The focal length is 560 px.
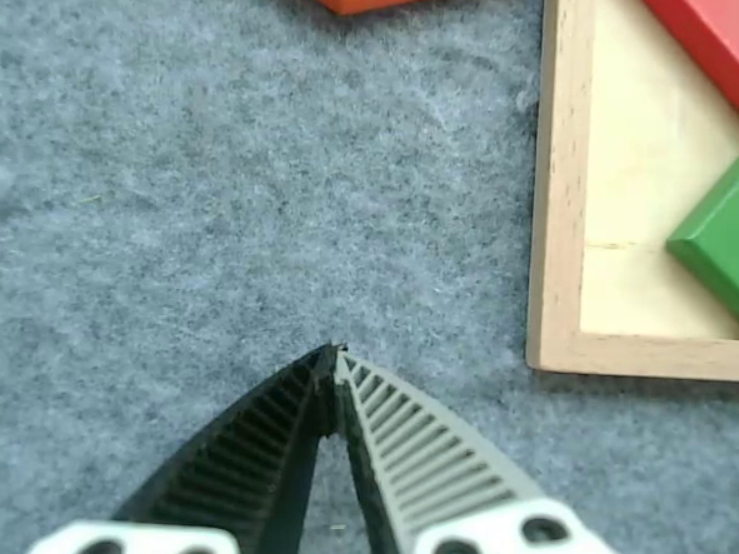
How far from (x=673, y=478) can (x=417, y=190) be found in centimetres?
9.3

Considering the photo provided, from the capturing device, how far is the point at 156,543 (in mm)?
71

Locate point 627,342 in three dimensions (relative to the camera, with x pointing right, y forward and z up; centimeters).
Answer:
(5.8, 12.8, -1.5)

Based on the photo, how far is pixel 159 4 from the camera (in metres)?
0.130

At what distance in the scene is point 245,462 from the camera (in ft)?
0.305

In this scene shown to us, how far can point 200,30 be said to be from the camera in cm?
13.1

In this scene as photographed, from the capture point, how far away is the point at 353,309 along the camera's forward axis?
0.131 metres

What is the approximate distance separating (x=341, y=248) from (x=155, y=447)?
61mm

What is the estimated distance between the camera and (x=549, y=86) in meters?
0.131

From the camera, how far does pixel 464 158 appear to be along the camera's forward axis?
0.446ft

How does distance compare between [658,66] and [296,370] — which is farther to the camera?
[658,66]

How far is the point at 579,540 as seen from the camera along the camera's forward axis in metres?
0.071

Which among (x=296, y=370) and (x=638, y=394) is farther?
(x=638, y=394)

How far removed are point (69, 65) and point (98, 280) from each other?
0.161 feet

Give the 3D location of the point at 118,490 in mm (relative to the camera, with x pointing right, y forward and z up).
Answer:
(-55, 124, -47)

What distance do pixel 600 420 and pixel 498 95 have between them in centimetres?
8.2

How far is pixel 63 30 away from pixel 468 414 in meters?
0.128

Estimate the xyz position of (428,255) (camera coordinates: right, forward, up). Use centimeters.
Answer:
(1.4, 13.4, 0.5)

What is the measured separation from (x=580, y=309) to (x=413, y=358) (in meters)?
0.039

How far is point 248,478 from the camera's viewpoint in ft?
0.294
